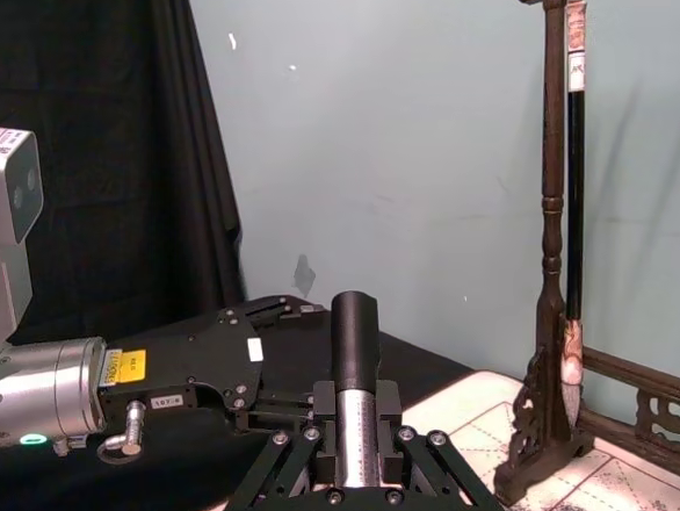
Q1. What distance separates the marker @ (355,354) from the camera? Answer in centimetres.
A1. 16.4 centimetres.

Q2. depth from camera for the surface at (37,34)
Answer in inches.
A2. 27.1 inches.

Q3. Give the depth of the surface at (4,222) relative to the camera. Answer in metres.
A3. 0.188 metres.

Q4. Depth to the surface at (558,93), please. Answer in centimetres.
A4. 27.2 centimetres.

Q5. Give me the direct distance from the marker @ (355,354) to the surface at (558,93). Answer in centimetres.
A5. 21.1 centimetres.

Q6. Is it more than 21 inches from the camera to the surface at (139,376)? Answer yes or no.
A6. No.

